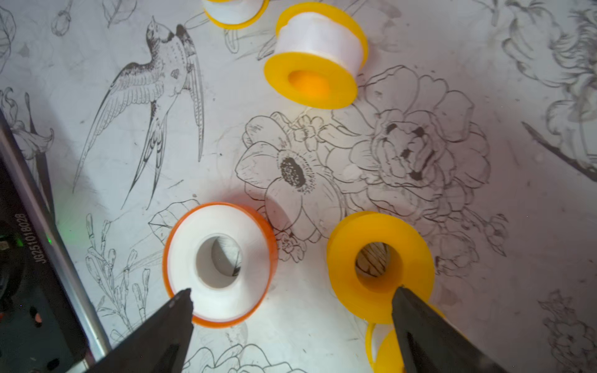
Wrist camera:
Q1. Shift the hand to face the roll seen at column 312, row 67: how much over and up or down?
Options: right by 0.9 cm, up by 8.9 cm | right by 0.9 cm, down by 8.9 cm
A1. right by 0.9 cm, up by 8.9 cm

Q2. Quick one: lateral offset from the jaws to the sealing tape seen at column 227, row 298?
Options: right by 4.2 cm | left by 4.2 cm
A2. left by 4.2 cm

Q3. So how far away from us is the roll seen at column 312, row 67 in this picture?
Options: 5.0 cm | 11.9 cm | 3.3 cm | 7.7 cm
A3. 11.9 cm

Q4. how far do the fingers have to go forward to get to the sealing tape seen at column 227, row 298
A4. 2.4 cm

